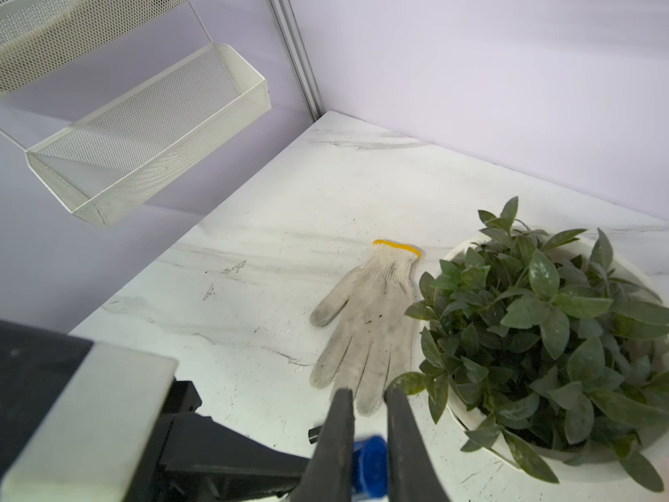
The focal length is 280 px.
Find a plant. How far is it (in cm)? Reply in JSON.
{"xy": [543, 333], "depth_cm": 14.6}
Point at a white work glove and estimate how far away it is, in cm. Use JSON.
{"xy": [367, 351], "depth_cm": 35.6}
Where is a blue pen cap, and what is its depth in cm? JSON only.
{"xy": [370, 452], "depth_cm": 8.1}
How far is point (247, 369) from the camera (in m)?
0.386
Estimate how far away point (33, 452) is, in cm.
5.6
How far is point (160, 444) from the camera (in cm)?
11.8
